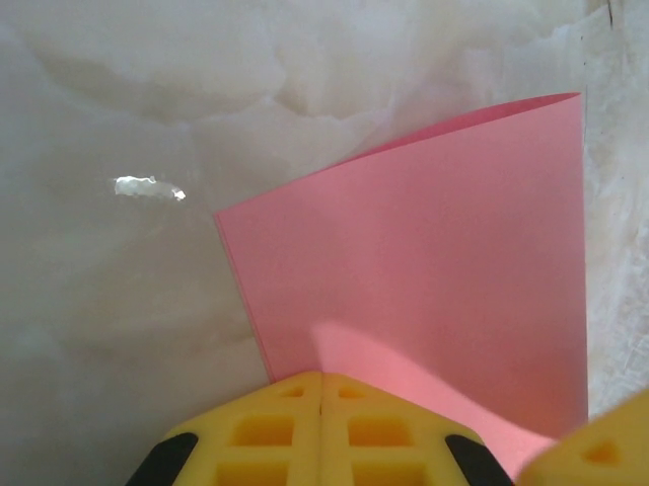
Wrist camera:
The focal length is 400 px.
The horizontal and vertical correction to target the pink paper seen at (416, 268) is 2.4 cm to the right and 2.2 cm up.
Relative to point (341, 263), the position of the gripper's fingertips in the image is lower.
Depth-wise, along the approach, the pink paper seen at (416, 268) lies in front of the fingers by 2.0 cm.
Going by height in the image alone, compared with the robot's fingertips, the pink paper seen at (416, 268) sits higher.
